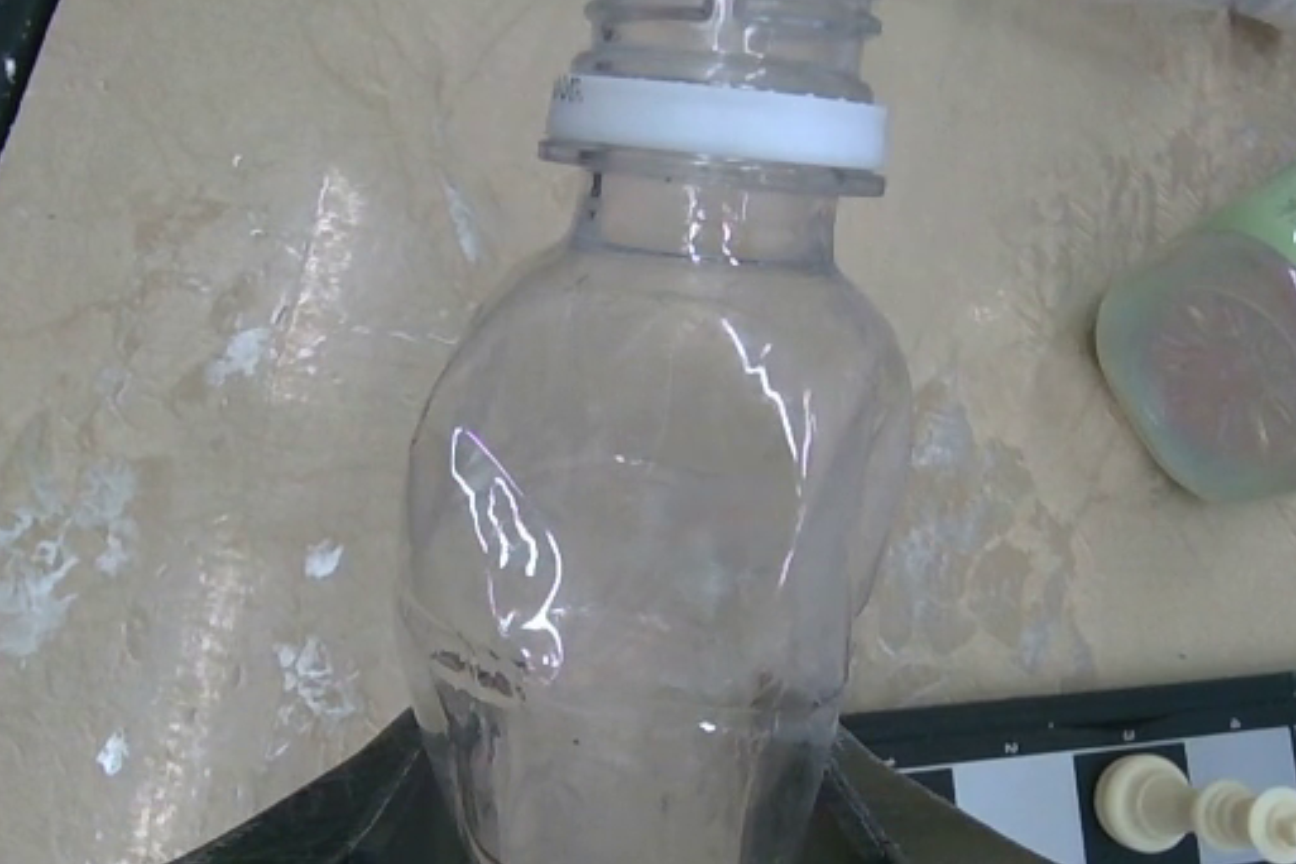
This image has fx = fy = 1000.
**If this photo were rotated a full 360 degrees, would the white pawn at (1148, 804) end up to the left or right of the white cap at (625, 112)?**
Right.

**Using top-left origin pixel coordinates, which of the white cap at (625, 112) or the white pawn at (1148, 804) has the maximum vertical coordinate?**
The white pawn.

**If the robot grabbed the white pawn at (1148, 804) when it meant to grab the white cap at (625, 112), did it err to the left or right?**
Right.

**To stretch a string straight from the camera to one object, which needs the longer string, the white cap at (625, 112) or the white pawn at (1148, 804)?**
The white pawn.

